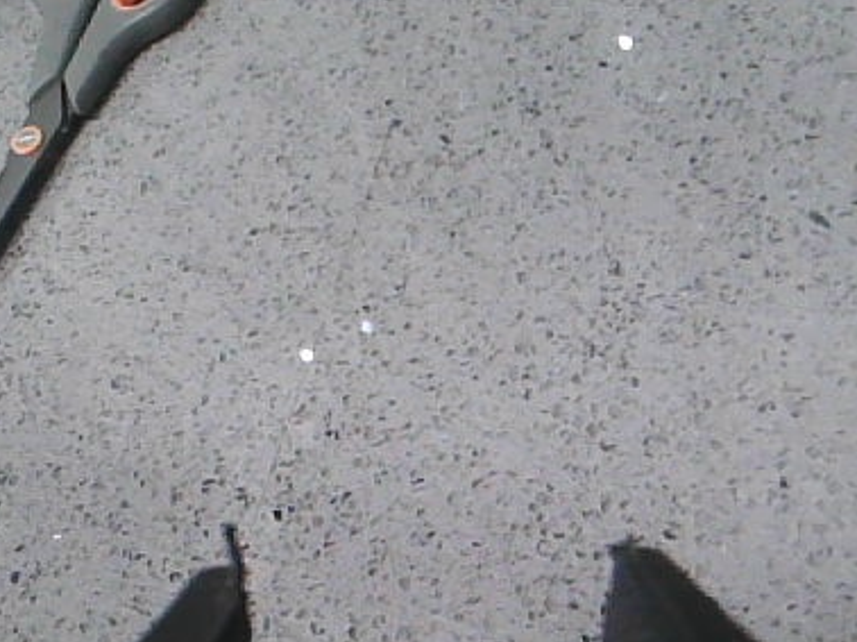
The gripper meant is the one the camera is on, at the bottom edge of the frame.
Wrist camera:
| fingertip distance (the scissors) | 31.5 cm |
